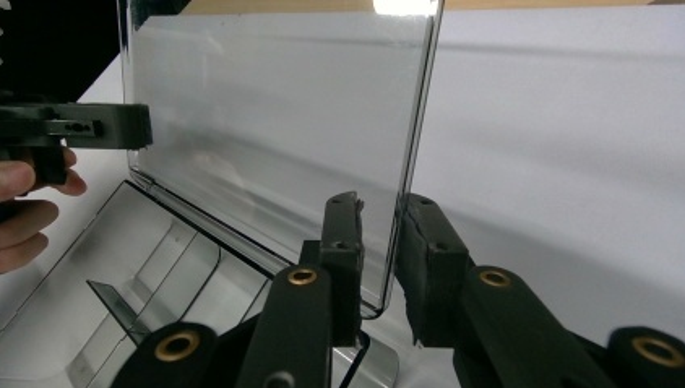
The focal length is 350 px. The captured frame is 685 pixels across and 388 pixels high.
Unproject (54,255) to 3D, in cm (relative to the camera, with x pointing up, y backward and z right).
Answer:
(-5.1, -28.9, -23.8)

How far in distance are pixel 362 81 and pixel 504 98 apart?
0.382 feet

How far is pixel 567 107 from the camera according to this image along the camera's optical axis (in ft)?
0.527

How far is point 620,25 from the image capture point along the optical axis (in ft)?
0.558

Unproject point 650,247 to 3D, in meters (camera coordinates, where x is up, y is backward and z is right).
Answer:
(-0.019, -0.122, 0.107)

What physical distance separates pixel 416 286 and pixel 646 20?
0.607 ft

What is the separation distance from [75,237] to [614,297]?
355 millimetres

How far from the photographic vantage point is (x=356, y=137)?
96mm

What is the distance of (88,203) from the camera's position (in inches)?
12.06

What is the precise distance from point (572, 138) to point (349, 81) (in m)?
0.114

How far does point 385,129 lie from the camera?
3.52 inches

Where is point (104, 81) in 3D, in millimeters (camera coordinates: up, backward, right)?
(141, -439, -298)

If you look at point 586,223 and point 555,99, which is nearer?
point 586,223

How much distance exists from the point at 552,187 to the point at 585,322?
54 millimetres

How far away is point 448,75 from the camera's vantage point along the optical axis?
0.201 meters

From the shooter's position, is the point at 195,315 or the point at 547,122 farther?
the point at 195,315

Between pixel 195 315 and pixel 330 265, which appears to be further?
pixel 195 315

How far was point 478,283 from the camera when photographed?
0.212 ft

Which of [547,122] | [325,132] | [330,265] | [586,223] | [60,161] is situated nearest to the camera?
[330,265]

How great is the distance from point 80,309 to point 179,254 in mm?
88

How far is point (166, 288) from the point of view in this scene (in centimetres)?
21.2

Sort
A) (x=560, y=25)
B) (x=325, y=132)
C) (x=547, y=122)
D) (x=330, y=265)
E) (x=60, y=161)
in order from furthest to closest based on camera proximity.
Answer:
(x=60, y=161) → (x=560, y=25) → (x=547, y=122) → (x=325, y=132) → (x=330, y=265)

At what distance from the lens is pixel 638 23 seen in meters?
0.167
